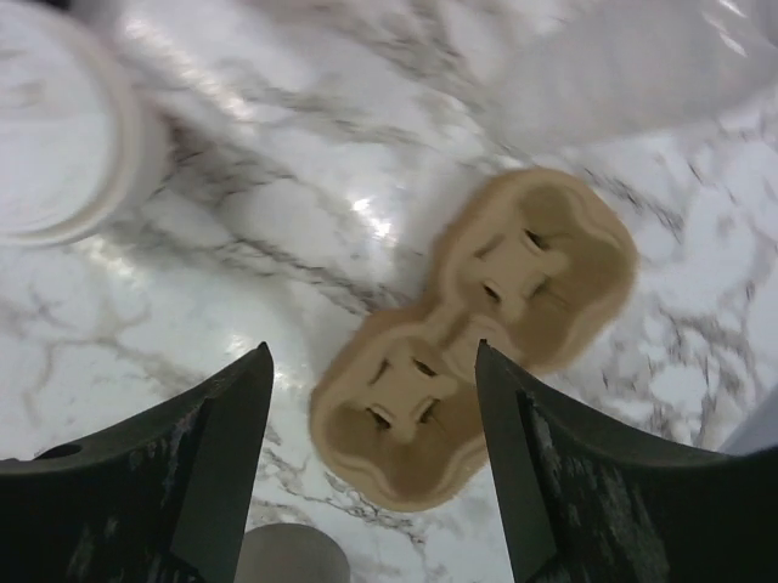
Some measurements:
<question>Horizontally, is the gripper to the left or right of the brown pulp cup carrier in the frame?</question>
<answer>Left.</answer>
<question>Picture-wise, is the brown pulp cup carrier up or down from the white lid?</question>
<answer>Down.</answer>
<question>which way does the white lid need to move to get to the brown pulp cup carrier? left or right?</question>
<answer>Right.</answer>
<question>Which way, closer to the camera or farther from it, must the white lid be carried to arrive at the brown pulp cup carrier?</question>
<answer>Farther.</answer>
